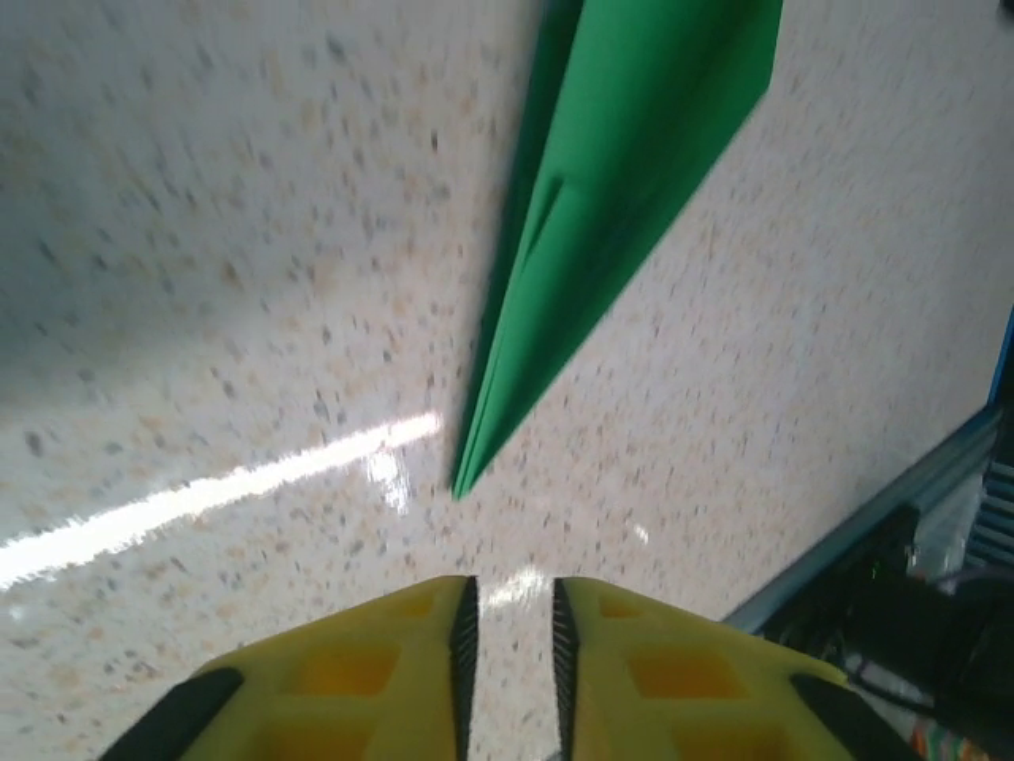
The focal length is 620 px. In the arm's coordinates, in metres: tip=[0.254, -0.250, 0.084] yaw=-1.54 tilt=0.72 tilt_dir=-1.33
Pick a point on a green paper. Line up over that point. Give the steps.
Green paper: at (642, 87)
Spot straight below the gripper: (312, 442)
Error right in the picture: about 0.109 m
Error up in the picture: about 0.085 m
Picture right, in the arm's axes = (cos(yaw), sin(yaw)) = (cos(-1.54), sin(-1.54)) = (0.031, -1.000)
Picture up, in the arm's axes = (-sin(yaw), cos(yaw)) = (1.000, 0.031)
Move = error right * picture right + error up * picture up = 0.109 * (0.031, -1.000) + 0.085 * (1.000, 0.031) = (0.088, -0.106) m
Target = tip + move = (0.254, -0.250) + (0.088, -0.106) = (0.342, -0.356) m
Length of the move = sqrt(0.088^2 + (-0.106)^2) = 0.138 m
Lined up before the move (within 0.02 m)? 0.138 >= 0.02, so no
